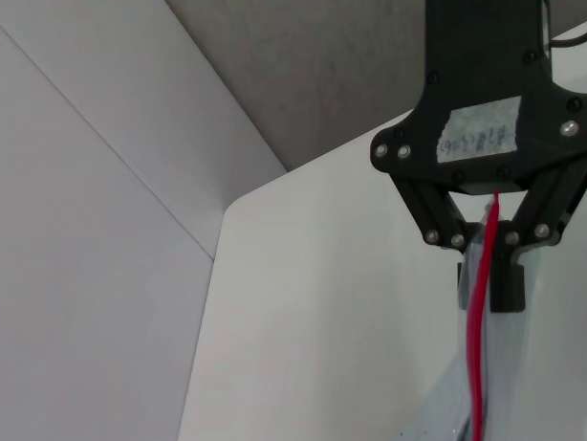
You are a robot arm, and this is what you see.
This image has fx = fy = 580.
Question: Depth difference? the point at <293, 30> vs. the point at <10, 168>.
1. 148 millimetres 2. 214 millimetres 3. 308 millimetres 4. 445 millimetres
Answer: 4

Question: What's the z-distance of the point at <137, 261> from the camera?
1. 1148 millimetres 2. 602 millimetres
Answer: 2

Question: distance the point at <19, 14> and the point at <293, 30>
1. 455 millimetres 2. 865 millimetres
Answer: 1

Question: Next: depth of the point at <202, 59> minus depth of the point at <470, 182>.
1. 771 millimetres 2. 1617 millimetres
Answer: 1

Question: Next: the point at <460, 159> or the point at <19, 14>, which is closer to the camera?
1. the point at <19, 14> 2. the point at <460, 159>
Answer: 2

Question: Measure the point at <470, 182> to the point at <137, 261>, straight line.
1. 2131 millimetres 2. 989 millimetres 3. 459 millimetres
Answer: 3

